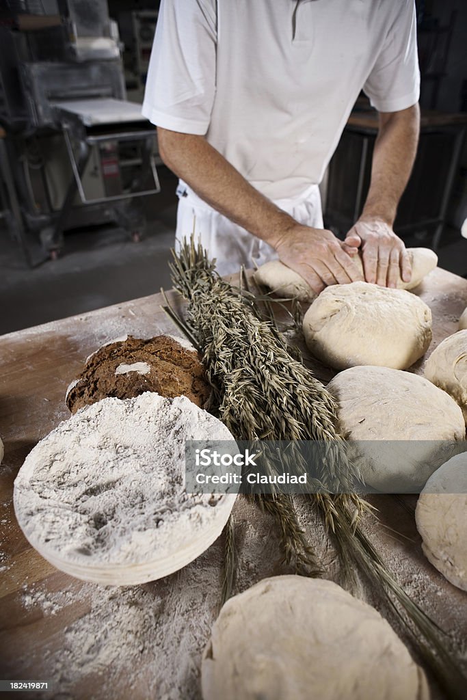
I want to know how far the dark rye bread loaf @ (140, 372) is from the kneaded dough @ (304, 291).
Answer: 40.1 cm
Which lies at a shorter distance from the camera: the kneaded dough @ (304, 291) or the dark rye bread loaf?
Answer: the dark rye bread loaf
How far does the camera sit from the point at (35, 468)?
Answer: 58.7 cm
